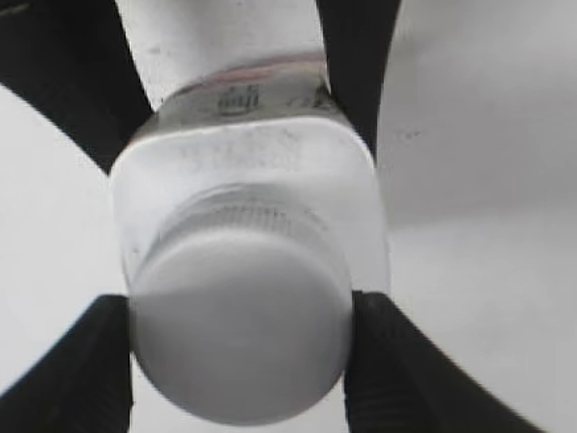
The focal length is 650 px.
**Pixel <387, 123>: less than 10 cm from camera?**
no

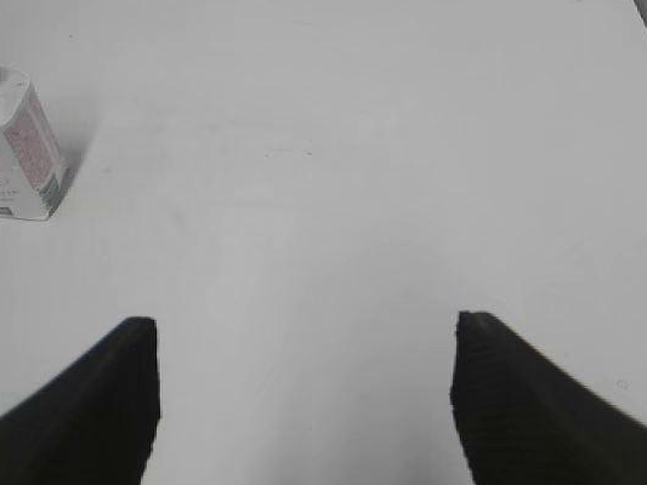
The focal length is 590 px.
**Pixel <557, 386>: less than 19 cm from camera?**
yes

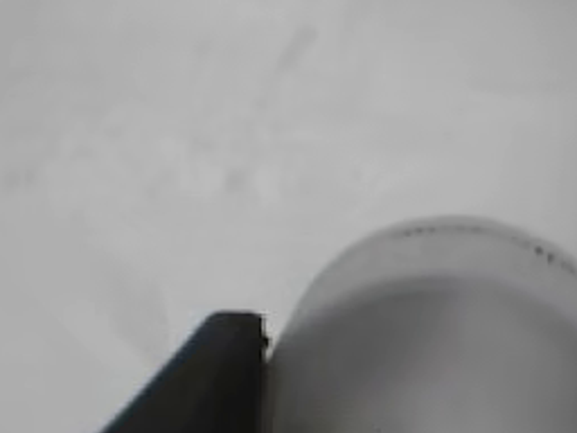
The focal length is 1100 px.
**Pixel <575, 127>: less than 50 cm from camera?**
yes

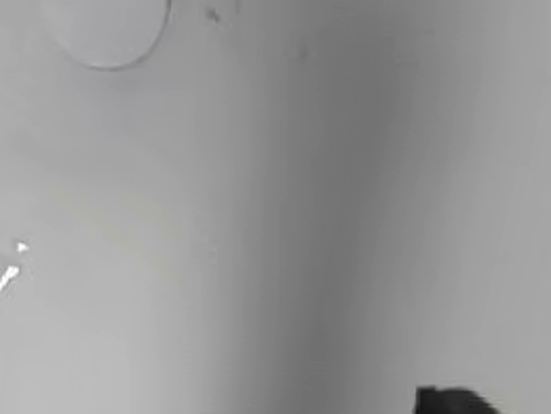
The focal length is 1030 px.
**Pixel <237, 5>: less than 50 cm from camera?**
yes

